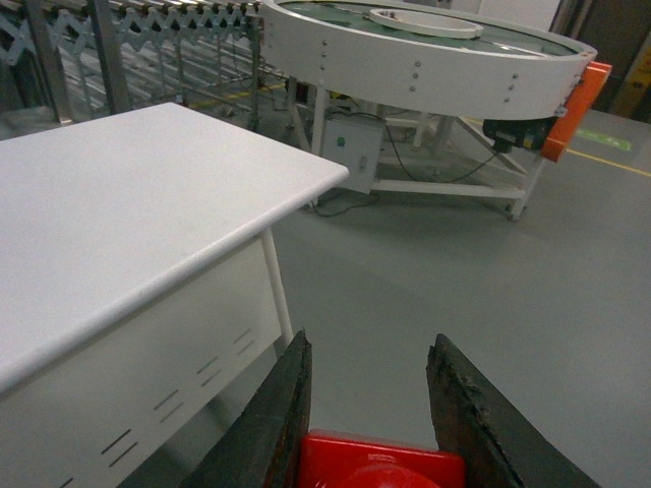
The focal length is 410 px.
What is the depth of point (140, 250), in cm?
49.9
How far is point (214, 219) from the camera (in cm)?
57.1
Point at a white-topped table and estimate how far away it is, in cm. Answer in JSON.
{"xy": [123, 214], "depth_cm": 56.2}
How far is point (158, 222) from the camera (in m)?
0.55
